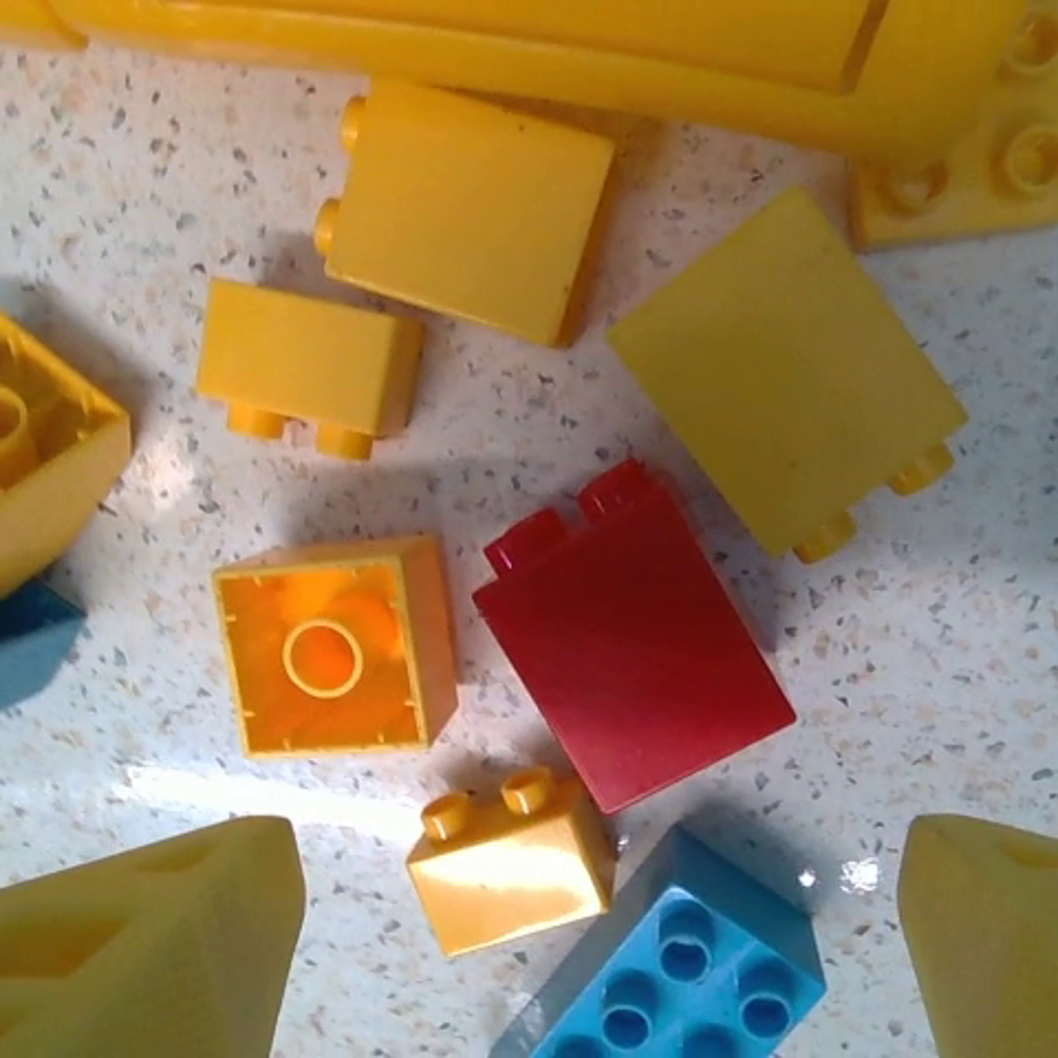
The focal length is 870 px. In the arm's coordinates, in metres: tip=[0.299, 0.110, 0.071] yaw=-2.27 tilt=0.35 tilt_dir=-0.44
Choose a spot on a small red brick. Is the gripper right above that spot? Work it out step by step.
Small red brick: pixel (633, 635)
Where the gripper would land: (617, 750)
Offset right in the picture ≈ 0.003 m
Offset up in the picture ≈ 0.017 m
Picture right, in the arm's axes = (cos(yaw), sin(yaw)) = (cos(-2.27), sin(-2.27)) = (-0.644, -0.765)
Picture up, in the arm's axes = (-sin(yaw), cos(yaw)) = (0.765, -0.644)
Move = offset right * picture right + offset up * picture up = 0.003 * (-0.644, -0.765) + 0.017 * (0.765, -0.644) = (0.011, -0.013) m
Goal = tip + move = (0.299, 0.110) + (0.011, -0.013) = (0.310, 0.097) m
Length of the move = sqrt(0.011^2 + (-0.013)^2) = 0.017 m
Lined up (within 0.02 m)? 0.017 < 0.02, so yes
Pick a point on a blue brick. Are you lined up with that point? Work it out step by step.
Blue brick: pixel (671, 979)
Where the gripper would land: (617, 750)
Offset right in the picture ≈ 0.008 m
Offset up in the picture ≈ -0.042 m
Picture right, in the arm's axes = (cos(yaw), sin(yaw)) = (cos(-2.27), sin(-2.27)) = (-0.644, -0.765)
Picture up, in the arm's axes = (-sin(yaw), cos(yaw)) = (0.765, -0.644)
Move = offset right * picture right + offset up * picture up = 0.008 * (-0.644, -0.765) + (-0.042) * (0.765, -0.644) = (-0.037, 0.021) m
Goal = tip + move = (0.299, 0.110) + (-0.037, 0.021) = (0.262, 0.131) m
Length of the move = sqrt((-0.037)^2 + 0.021^2) = 0.043 m
Lined up (within 0.02 m)? 0.043 >= 0.02, so no
